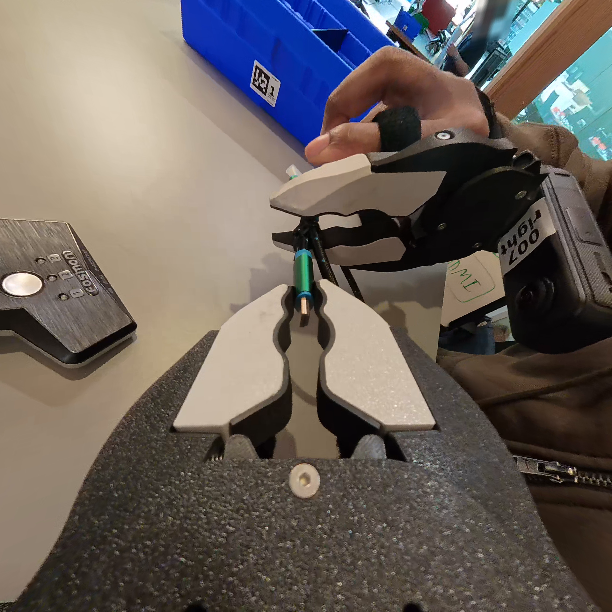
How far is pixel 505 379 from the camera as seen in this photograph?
0.756 feet

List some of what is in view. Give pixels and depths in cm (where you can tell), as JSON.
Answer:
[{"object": "green cable plug", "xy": [304, 276]}, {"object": "round button", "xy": [23, 284], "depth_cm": 13.8}, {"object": "grey table", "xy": [132, 149], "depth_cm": 23.4}, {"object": "blue bin", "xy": [281, 49], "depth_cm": 28.5}]

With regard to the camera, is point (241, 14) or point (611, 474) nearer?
point (611, 474)

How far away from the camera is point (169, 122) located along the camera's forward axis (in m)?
0.266

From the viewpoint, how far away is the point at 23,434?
5.22 inches

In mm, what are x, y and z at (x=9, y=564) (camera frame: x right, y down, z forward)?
(-132, 115, 114)

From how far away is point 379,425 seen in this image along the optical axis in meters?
0.063

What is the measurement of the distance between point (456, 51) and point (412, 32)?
0.521m

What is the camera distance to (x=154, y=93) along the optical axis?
275 millimetres

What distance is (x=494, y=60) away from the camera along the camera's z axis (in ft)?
8.362

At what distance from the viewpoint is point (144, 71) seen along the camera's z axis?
11.08 inches

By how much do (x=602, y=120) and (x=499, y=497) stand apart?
483.2 cm

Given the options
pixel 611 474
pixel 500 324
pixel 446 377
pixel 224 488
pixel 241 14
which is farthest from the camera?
pixel 500 324

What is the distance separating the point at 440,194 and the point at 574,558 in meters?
0.214

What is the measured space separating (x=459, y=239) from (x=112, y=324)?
0.226 meters

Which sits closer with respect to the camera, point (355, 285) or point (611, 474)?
point (611, 474)

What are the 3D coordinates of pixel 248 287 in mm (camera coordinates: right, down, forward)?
(-51, -17, 226)

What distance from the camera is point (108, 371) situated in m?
0.159
